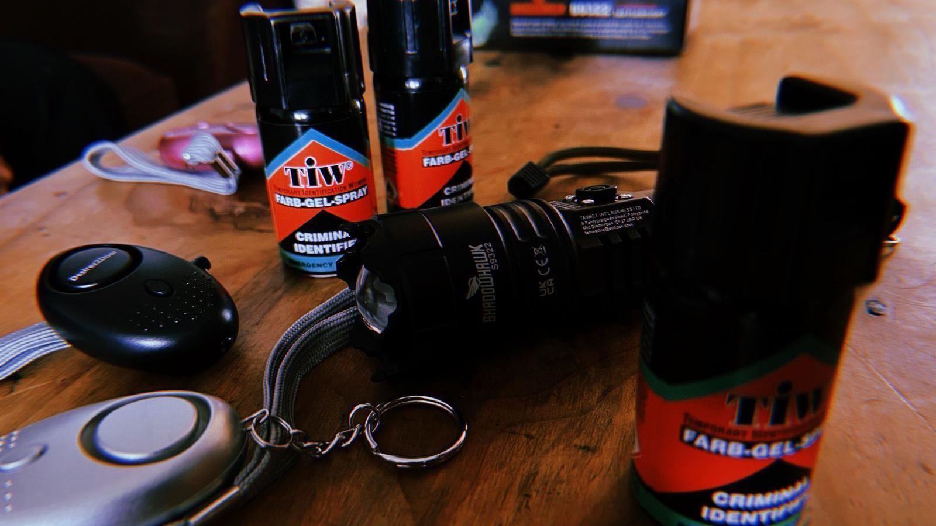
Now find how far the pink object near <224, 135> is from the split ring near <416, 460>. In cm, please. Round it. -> 21 cm.
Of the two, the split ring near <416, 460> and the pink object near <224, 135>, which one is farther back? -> The pink object.
